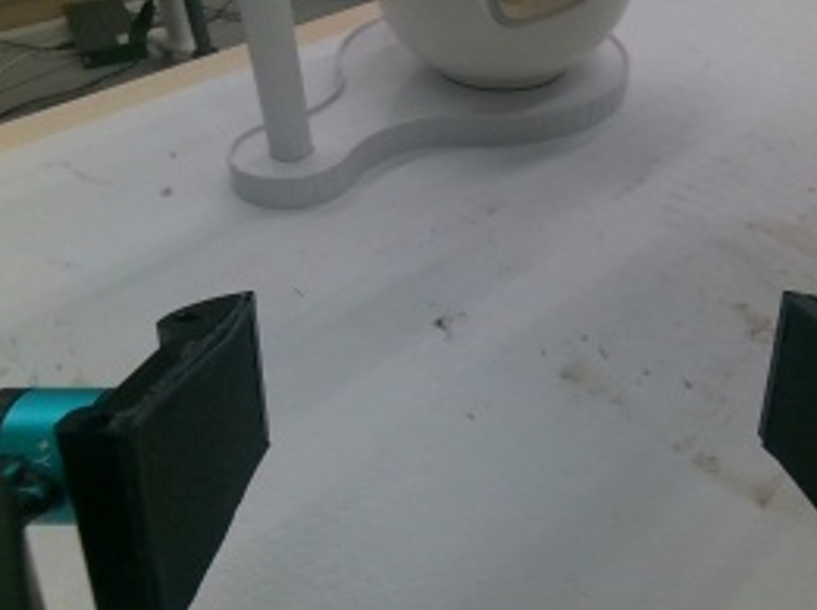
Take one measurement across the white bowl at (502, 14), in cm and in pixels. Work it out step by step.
Physical size ~ 11.5 cm
Edges: (386, 18), (618, 18)
Apparent size = 618 - 386 = 232 px
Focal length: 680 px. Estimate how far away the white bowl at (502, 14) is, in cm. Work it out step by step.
Depth = focal length * physical size / apparent size = 680 * 11.5 / 232 = 33.7 cm
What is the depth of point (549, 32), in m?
0.319
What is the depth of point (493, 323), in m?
0.253
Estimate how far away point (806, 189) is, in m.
0.322
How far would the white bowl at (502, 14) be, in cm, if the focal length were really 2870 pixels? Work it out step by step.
Depth = focal length * physical size / apparent size = 2870 * 11.5 / 232 = 142.3 cm
